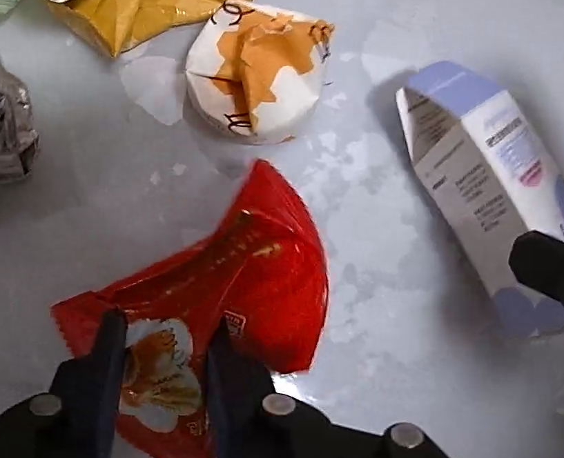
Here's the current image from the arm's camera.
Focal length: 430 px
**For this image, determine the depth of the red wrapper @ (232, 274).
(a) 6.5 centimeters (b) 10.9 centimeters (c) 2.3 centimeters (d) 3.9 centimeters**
b

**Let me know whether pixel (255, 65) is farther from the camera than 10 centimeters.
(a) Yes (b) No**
a

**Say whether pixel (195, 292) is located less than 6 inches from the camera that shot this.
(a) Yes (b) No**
a

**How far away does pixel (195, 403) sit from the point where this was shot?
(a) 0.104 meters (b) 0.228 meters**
a

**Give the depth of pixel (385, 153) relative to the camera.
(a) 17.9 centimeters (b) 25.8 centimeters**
a

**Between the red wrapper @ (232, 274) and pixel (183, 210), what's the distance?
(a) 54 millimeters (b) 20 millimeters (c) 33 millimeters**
a

